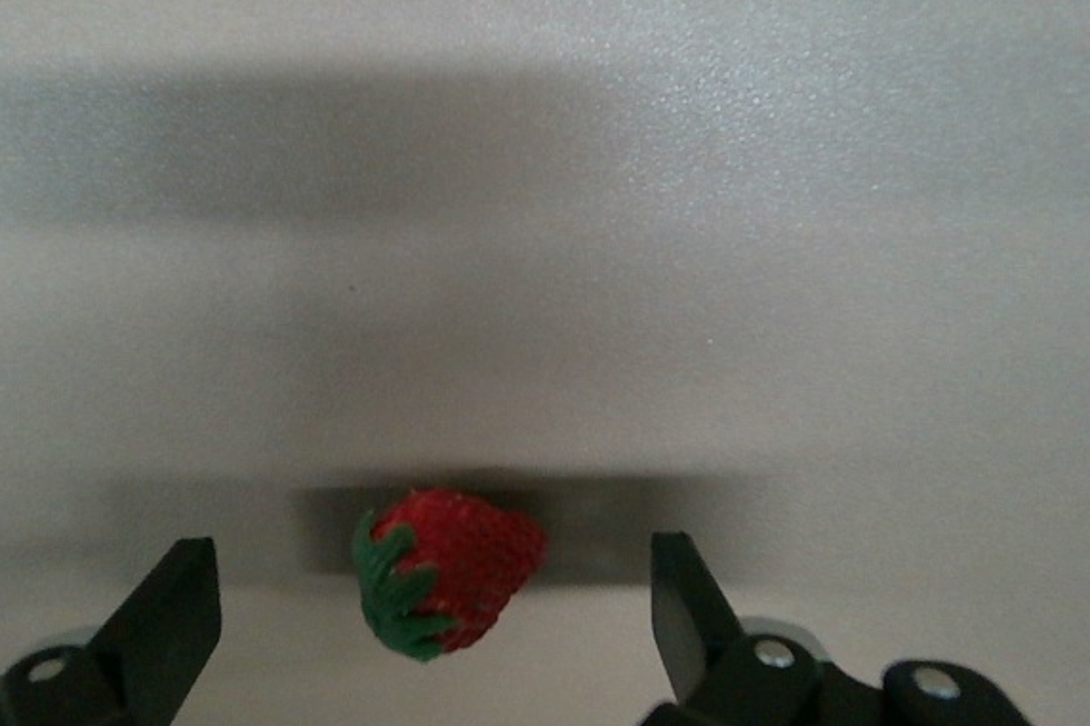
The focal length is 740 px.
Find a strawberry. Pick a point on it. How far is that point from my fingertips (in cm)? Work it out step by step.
Where the fingertips would meet: at (436, 549), depth ≈ 16.4 cm
Strawberry: at (444, 559), depth ≈ 14.5 cm
Ahead = object depth - fingertip depth = 14.5 - 16.4 = -1.9 cm
Right of the fingertips ≈ 0.3 cm
Down from the fingertips ≈ -0.5 cm
Straight-line distance = sqrt(ahead^2 + right^2 + down^2) = sqrt((-1.9)^2 + 0.3^2 + (-0.5)^2) = 2.0 cm
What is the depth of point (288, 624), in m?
0.17
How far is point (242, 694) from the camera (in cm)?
17.9
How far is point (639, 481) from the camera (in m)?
0.16
